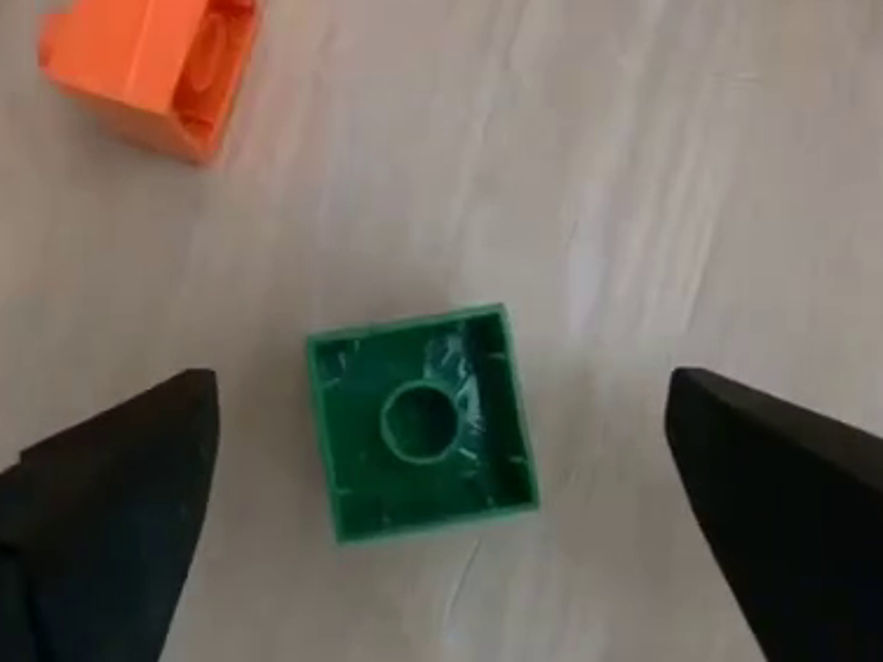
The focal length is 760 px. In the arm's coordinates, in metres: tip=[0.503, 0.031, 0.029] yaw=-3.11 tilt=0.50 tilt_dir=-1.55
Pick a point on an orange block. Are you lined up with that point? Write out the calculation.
Orange block: at (156, 24)
Going straight down, the gripper lands at: (445, 396)
Error right in the picture ≈ -0.044 m
Error up in the picture ≈ 0.054 m
Picture right, in the arm's axes = (cos(yaw), sin(yaw)) = (cos(-3.11), sin(-3.11)) = (-1.000, -0.032)
Picture up, in the arm's axes = (-sin(yaw), cos(yaw)) = (0.032, -1.000)
Move = error right × picture right + error up × picture up = -0.044 × (-1.000, -0.032) + 0.054 × (0.032, -1.000) = (0.046, -0.053) m
Goal = tip + move = (0.503, 0.031) + (0.046, -0.053) = (0.549, -0.022) m
Length of the move = √(0.046² + (-0.053)²) = 0.070 m
Lined up (within 0.02 m)? 0.070 ≥ 0.02, so no
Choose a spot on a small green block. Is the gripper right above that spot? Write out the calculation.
Small green block: at (419, 423)
Going straight down, the gripper lands at: (445, 396)
Error right in the picture ≈ -0.004 m
Error up in the picture ≈ -0.005 m
Picture right, in the arm's axes = (cos(yaw), sin(yaw)) = (cos(-3.11), sin(-3.11)) = (-1.000, -0.032)
Picture up, in the arm's axes = (-sin(yaw), cos(yaw)) = (0.032, -1.000)
Move = error right × picture right + error up × picture up = -0.004 × (-1.000, -0.032) + (-0.005) × (0.032, -1.000) = (0.004, 0.005) m
Goal = tip + move = (0.503, 0.031) + (0.004, 0.005) = (0.507, 0.036) m
Length of the move = √(0.004² + 0.005²) = 0.006 m
Lined up (within 0.02 m)? 0.006 < 0.02, so yes
